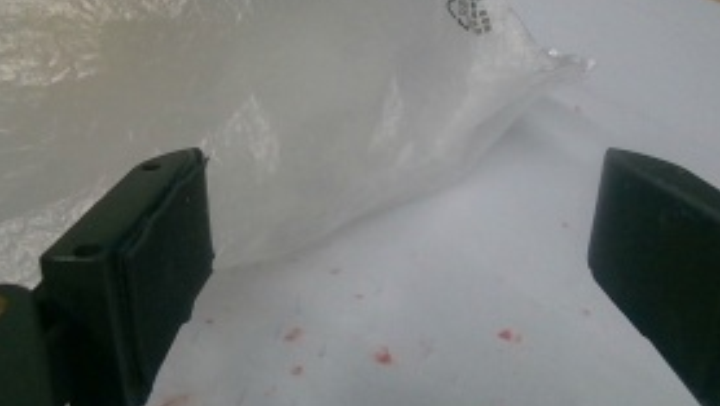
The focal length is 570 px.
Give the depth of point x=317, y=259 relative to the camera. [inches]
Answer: 7.2in
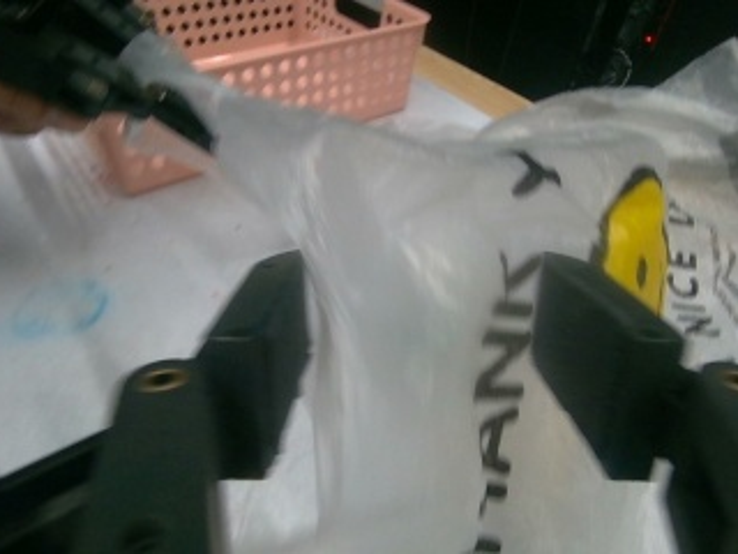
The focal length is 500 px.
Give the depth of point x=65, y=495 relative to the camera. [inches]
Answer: 2.5in
